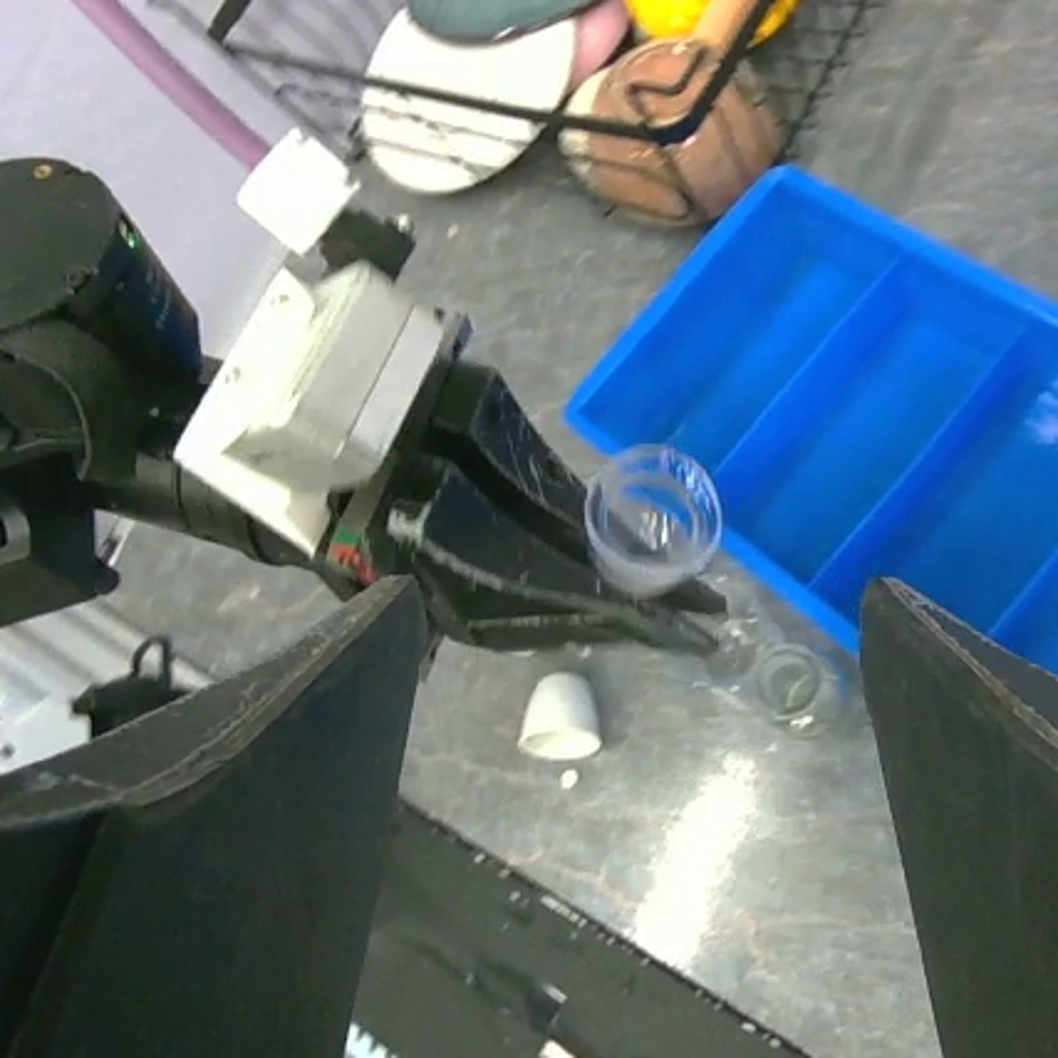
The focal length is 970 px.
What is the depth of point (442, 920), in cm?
55.2
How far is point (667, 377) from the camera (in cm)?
59.0
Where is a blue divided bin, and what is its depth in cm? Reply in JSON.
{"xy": [895, 412], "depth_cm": 56.8}
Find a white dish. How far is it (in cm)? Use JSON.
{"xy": [434, 147], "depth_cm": 74.2}
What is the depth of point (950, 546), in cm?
52.9
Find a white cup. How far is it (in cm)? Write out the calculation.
Location: (561, 729)
Edge pixels: (559, 672), (559, 761)
Size in pixels = 761 − 672 = 89 px
Actual size ≈ 5.3 cm
Depth = focal length × actual size / size in pixels = 970 × 5.3 / 89 = 57.8 cm
